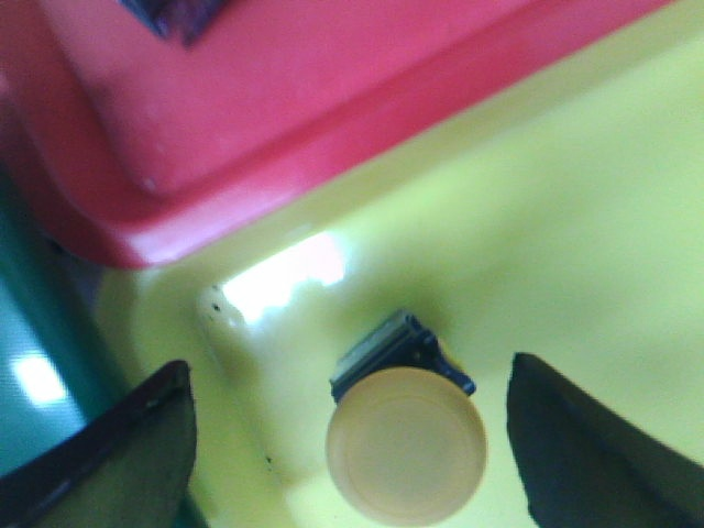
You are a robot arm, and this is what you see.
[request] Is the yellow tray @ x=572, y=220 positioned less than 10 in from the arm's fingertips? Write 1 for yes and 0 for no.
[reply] 1
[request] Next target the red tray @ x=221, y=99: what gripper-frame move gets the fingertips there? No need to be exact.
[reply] The fingertips need to go 2 in to the left, 2 in up and 4 in forward.
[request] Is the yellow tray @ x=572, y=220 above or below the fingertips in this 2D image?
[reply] In the 2D image, the yellow tray @ x=572, y=220 is above the fingertips.
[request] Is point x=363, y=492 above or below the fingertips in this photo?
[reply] In the photo, point x=363, y=492 is below the fingertips.
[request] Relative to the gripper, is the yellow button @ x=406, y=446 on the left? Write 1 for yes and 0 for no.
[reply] 0
